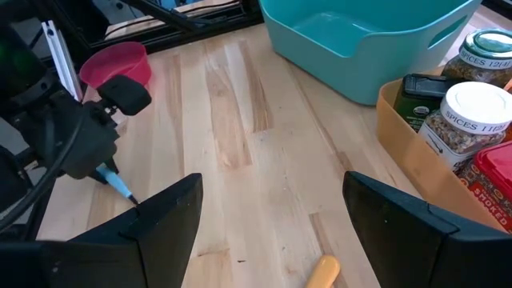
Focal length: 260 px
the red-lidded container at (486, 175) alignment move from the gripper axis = 16.1 cm right and 3.5 cm down
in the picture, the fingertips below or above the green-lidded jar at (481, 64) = Below
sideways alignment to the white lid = 15.5 cm right
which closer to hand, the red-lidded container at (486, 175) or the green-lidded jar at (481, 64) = The red-lidded container
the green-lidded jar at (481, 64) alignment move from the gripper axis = 18.9 cm right and 4.0 cm up
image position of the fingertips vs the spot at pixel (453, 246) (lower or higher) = Higher
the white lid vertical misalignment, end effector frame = 1.6 cm up
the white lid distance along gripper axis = 9.5 cm
